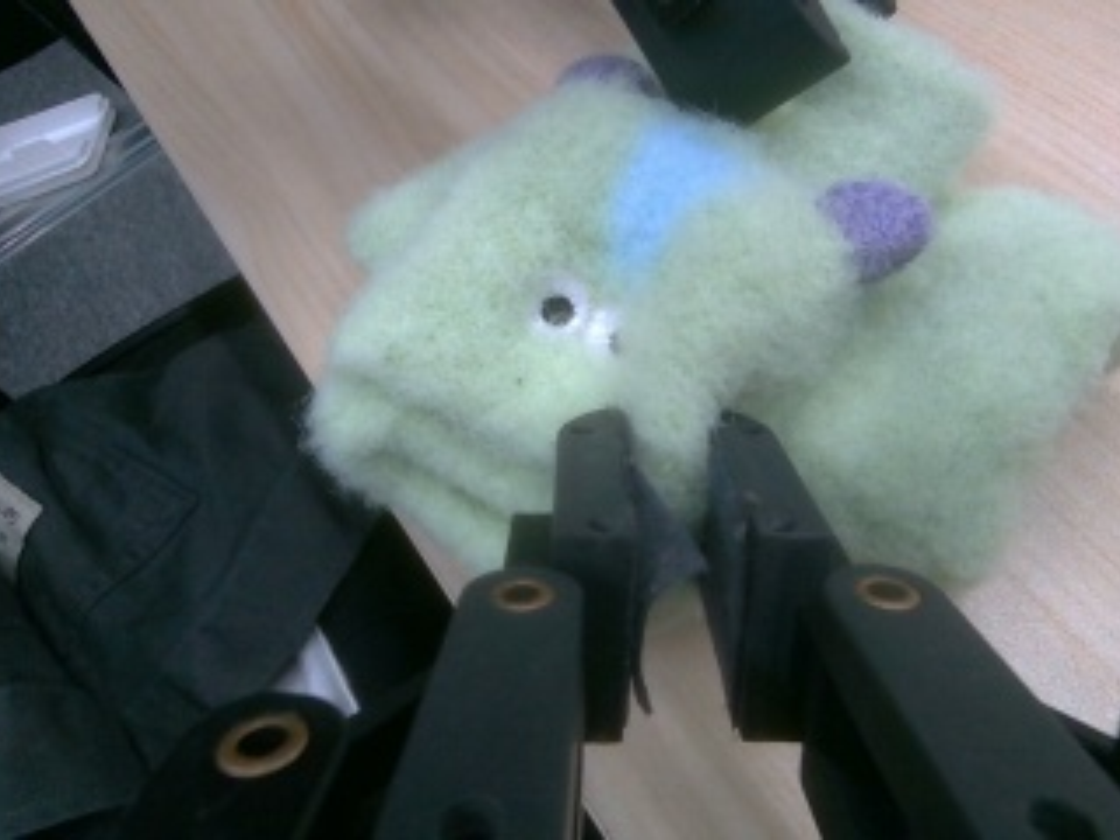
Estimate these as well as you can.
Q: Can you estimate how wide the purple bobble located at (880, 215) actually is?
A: 1.0 centimeters.
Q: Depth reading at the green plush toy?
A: 10.4 centimeters.
